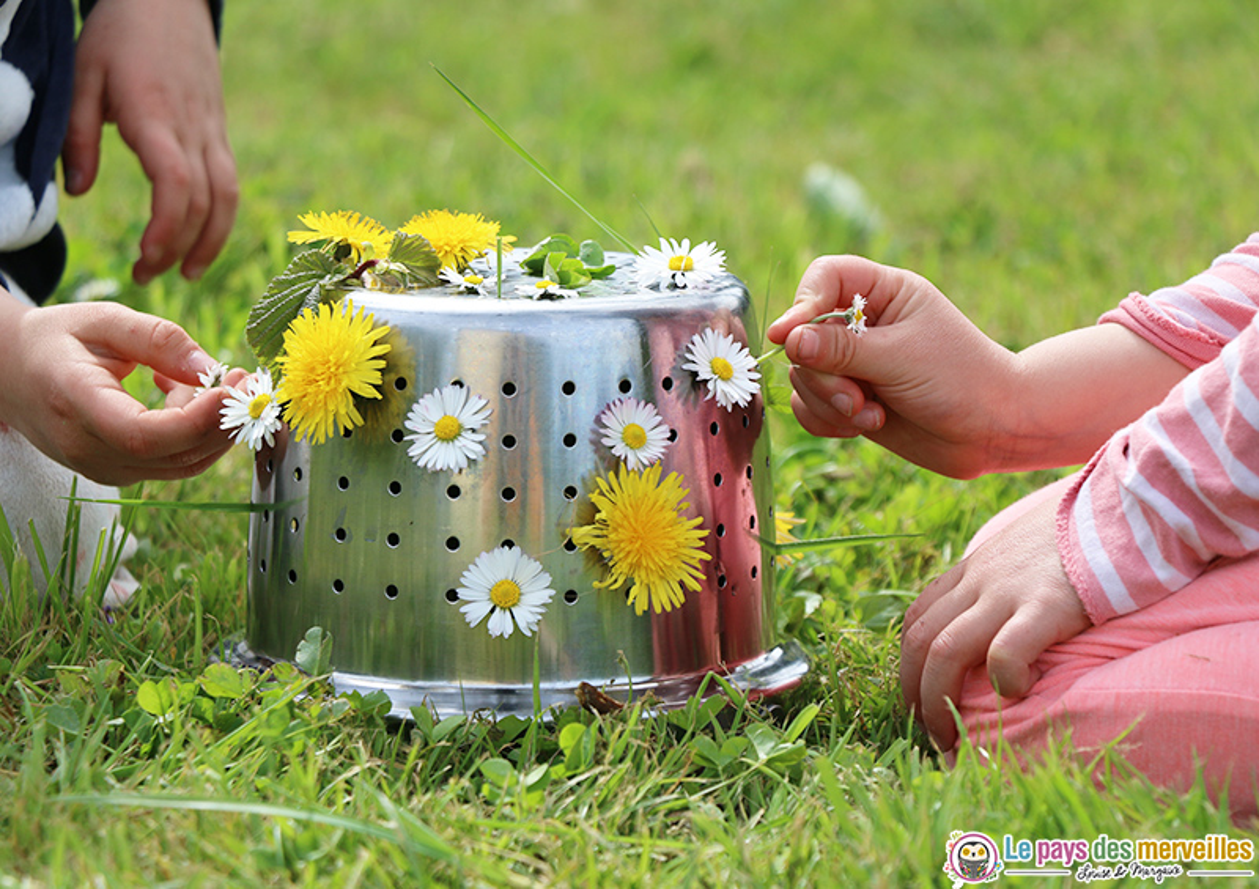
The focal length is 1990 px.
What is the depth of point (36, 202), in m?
0.821
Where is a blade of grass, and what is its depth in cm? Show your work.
Pixel: (534, 162)
Opposite edges: (433, 68), (636, 254)
Apparent span = sqrt((636 - 433)^2 + (254 - 68)^2) = 275 px
Physical span: about 9.8 cm
Distance = focal length * physical span / apparent span = 1990 * 9.8 / 275 = 70.9 cm
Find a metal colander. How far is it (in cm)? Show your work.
Pixel: (523, 496)
Opposite edges: (249, 576), (768, 444)
Apparent span = sqrt((768 - 249)^2 + (576 - 444)^2) = 536 px
Physical span: about 17.5 cm
Distance = focal length * physical span / apparent span = 1990 * 17.5 / 536 = 65.0 cm
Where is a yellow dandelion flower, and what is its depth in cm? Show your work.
Pixel: (646, 537)
Opposite edges: (616, 469), (674, 608)
Apparent span = sqrt((674 - 616)^2 + (608 - 469)^2) = 151 px
Physical span: about 4.9 cm
Distance = focal length * physical span / apparent span = 1990 * 4.9 / 151 = 64.6 cm
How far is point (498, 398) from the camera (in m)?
0.643
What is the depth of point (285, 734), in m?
0.634
